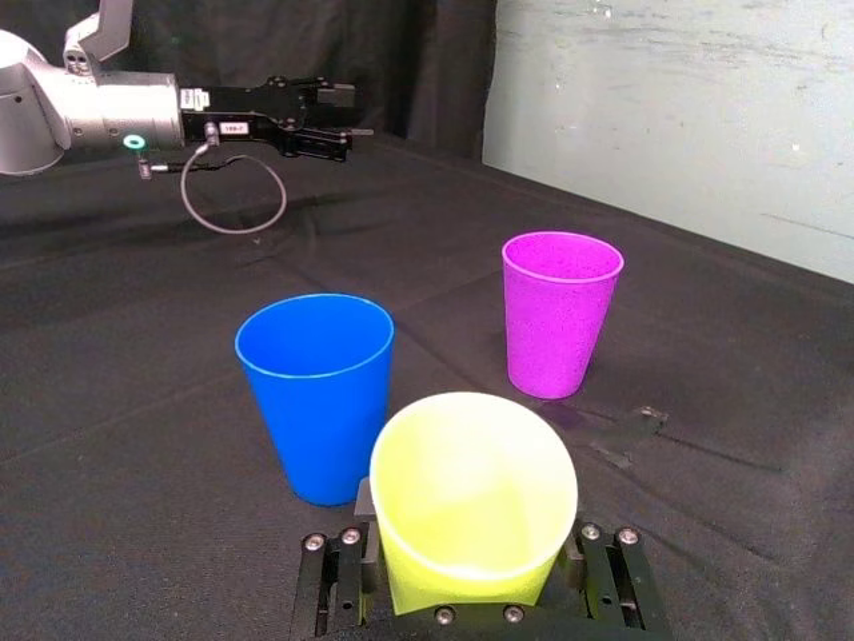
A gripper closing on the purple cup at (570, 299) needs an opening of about 5cm.
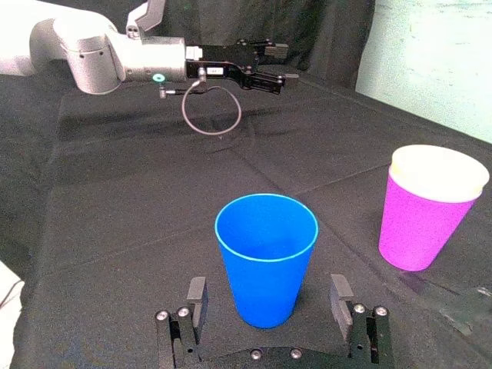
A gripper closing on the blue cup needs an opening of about 5cm.
